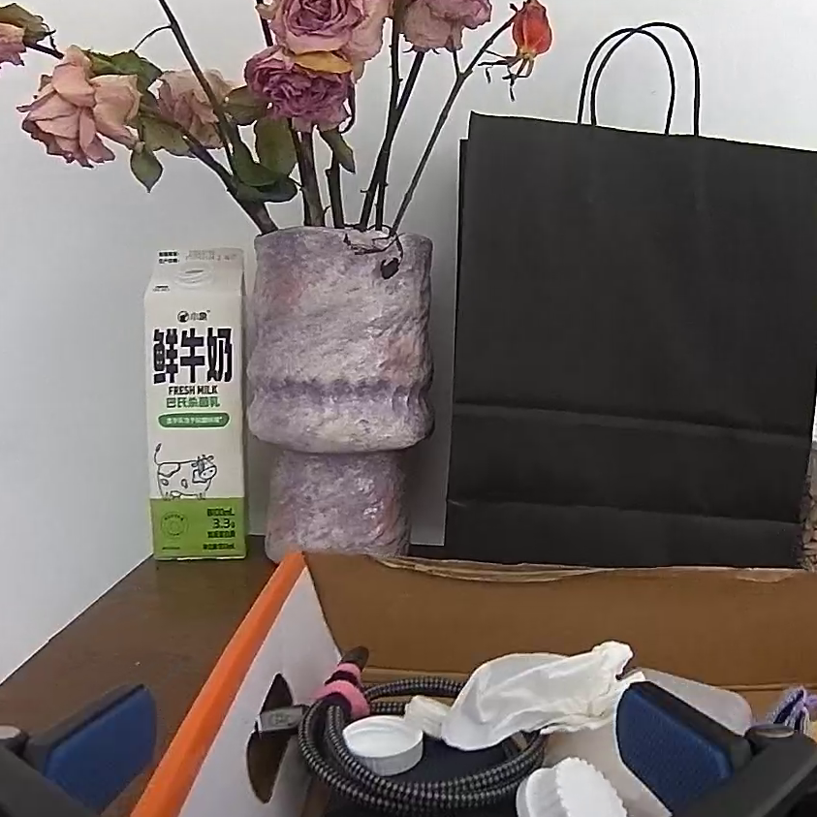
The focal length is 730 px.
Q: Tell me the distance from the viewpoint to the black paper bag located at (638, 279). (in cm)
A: 44.0cm
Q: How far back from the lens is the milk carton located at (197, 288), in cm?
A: 49.1cm
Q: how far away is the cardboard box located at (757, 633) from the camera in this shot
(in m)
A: 0.344m
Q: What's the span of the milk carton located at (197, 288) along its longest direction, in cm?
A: 23.1cm
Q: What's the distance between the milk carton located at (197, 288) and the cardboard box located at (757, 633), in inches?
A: 16.8in
